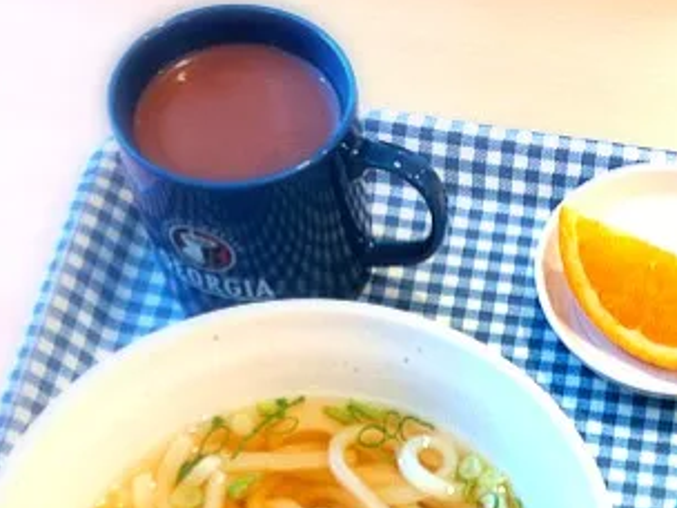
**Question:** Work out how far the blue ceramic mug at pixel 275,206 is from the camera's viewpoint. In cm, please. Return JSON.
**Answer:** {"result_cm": 49.5}

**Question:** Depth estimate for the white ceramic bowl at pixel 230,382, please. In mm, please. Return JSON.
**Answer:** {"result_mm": 496}

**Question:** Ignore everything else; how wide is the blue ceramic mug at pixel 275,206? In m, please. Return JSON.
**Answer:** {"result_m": 0.075}

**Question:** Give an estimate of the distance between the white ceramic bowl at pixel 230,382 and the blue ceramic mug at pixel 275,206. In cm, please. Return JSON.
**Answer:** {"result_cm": 5.0}

